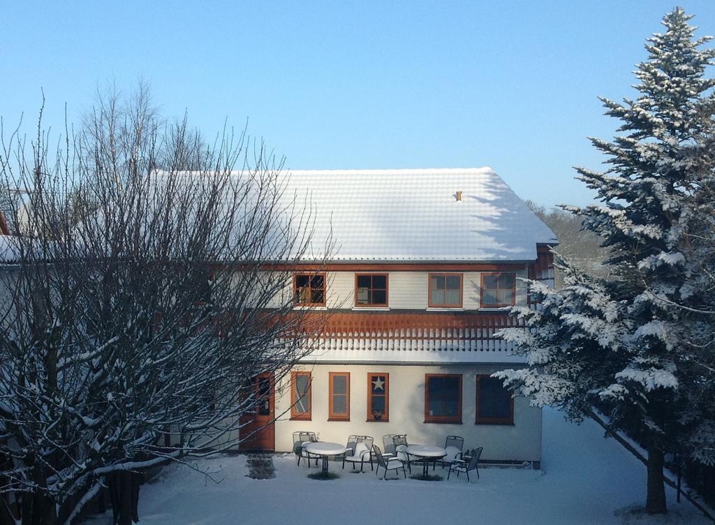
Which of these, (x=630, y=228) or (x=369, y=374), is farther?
(x=369, y=374)

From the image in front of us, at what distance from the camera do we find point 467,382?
64.4 feet

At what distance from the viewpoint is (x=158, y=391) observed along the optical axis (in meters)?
9.48

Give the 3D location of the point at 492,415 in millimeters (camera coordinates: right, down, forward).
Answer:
(3933, 4462, 19641)

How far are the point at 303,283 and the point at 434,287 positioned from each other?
4214 mm

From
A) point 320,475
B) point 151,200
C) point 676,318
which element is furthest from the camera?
point 320,475

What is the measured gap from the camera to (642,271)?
14.6 metres

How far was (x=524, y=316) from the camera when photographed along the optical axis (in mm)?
15898

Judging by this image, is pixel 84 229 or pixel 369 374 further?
pixel 369 374

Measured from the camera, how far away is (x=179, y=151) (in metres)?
11.2

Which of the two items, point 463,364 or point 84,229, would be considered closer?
point 84,229

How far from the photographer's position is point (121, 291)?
9.42 meters

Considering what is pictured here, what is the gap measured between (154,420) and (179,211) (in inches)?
122

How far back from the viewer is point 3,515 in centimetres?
988

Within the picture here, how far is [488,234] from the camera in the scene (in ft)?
69.8

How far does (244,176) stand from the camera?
82.5ft

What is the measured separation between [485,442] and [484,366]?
2.18m

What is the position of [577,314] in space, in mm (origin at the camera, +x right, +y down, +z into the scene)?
(4778, 1132, 14680)

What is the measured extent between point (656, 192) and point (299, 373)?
34.9 feet

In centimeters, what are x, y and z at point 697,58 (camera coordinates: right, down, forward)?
(751, -451, 1489)

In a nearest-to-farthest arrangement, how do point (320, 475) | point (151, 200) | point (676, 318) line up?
1. point (151, 200)
2. point (676, 318)
3. point (320, 475)

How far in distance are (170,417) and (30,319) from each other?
2.35m

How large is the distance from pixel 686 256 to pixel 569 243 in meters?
62.0
